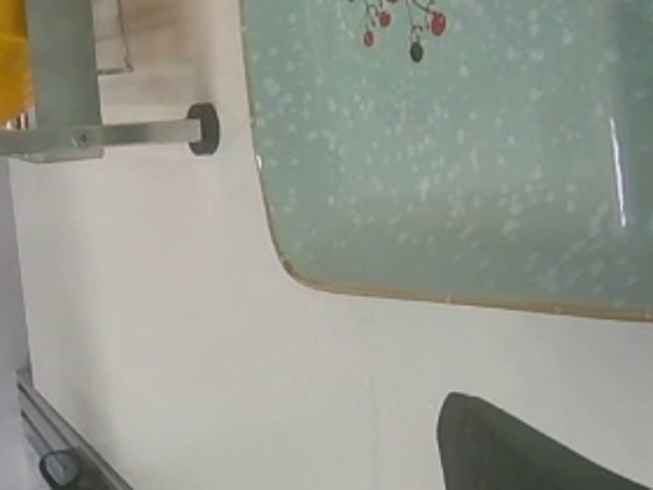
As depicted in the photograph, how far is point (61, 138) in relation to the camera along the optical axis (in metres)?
0.379

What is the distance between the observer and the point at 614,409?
0.228 m

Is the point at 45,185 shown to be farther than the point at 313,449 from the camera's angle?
Yes

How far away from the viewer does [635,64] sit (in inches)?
7.97

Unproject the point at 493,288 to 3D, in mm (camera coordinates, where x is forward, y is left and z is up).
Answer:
(226, -39, -11)

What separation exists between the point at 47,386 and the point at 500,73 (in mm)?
648

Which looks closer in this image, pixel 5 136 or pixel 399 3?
pixel 399 3

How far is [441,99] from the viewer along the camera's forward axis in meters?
0.259

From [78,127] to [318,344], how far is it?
0.468 ft

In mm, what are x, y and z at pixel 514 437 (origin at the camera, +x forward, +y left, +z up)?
(121, -24, -25)

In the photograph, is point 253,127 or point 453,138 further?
point 253,127

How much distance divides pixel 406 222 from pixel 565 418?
2.77 inches

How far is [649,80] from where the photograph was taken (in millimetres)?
200

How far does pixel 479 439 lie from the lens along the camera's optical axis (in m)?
0.130

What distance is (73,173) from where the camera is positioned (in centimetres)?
63.2

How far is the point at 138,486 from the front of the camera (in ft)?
1.918

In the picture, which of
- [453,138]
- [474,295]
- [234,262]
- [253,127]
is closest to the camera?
[474,295]

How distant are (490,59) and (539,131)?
0.083 feet

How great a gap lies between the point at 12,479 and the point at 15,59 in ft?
2.119

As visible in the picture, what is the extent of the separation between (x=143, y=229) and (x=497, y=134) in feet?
1.022

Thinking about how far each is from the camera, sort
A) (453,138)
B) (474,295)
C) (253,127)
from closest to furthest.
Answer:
(474,295) → (453,138) → (253,127)

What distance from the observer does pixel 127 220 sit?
21.19 inches

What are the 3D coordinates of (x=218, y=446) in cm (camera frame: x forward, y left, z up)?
(45.1, 5.5, -10.2)
